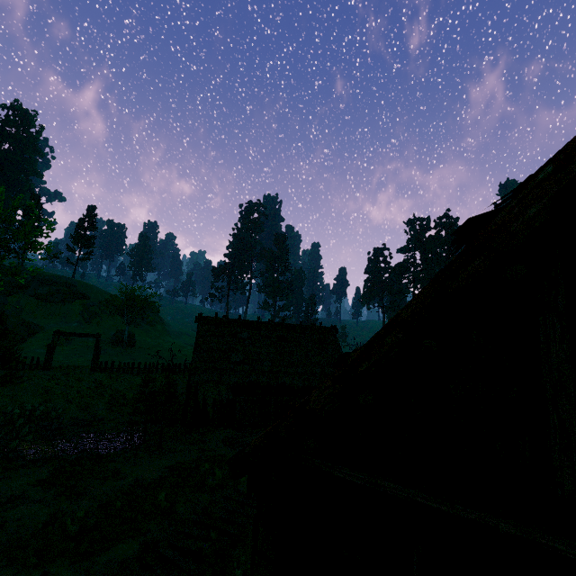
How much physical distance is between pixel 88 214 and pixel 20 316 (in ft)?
87.2

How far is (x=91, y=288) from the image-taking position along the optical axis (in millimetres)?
57656

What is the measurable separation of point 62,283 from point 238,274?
1418 inches

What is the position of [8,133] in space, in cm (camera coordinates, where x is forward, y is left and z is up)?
(6681, 6483, 3581)

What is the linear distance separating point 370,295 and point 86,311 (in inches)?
2403

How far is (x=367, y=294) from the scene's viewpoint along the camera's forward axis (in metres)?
72.4

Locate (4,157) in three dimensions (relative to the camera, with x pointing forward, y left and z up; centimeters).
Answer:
(6631, 6517, 3015)

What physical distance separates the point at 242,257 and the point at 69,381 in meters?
52.6

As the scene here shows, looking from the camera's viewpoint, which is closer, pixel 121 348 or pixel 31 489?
pixel 31 489

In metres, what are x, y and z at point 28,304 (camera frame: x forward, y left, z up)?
(48.94, 44.12, -2.83)

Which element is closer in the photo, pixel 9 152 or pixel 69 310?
pixel 69 310

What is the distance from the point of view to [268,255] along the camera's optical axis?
7981 centimetres

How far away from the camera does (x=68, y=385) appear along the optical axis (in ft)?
79.0

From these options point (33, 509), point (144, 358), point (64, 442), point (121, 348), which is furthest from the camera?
point (121, 348)

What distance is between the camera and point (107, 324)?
178ft

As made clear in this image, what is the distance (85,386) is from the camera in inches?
984

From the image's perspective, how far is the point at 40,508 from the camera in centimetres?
820

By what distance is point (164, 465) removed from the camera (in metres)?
12.3

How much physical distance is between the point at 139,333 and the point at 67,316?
12.1m

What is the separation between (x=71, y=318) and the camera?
50781 mm

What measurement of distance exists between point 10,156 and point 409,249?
96.2 m

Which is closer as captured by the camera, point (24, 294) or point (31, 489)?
point (31, 489)

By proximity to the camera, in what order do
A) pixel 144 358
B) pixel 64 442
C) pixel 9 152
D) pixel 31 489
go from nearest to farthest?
pixel 31 489 < pixel 64 442 < pixel 144 358 < pixel 9 152
